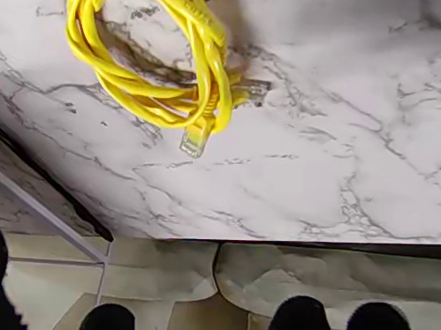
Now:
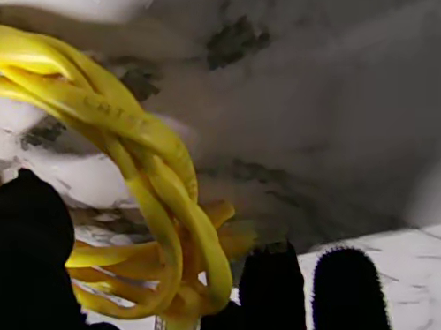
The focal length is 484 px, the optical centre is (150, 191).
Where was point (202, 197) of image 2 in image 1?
[228, 66]
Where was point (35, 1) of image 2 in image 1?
out of view
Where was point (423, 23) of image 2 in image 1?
out of view
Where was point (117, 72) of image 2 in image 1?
out of view
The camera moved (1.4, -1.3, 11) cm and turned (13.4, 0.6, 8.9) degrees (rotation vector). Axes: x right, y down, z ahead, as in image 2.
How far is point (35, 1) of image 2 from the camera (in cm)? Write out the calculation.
Same point in image 1: out of view, so can't triangulate
Depth ≈ 9.6 cm
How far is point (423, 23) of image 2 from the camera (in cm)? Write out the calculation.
Same point in image 1: out of view, so can't triangulate
Depth ≈ 9.5 cm
